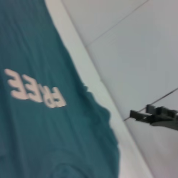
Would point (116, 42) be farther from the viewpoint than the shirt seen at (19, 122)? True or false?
true

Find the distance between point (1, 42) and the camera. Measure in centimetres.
39.5 centimetres

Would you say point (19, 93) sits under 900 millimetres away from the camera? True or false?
true

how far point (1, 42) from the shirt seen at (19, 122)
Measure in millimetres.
158 millimetres

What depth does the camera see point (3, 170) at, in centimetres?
24.8 centimetres

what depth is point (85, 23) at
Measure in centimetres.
105.5 centimetres

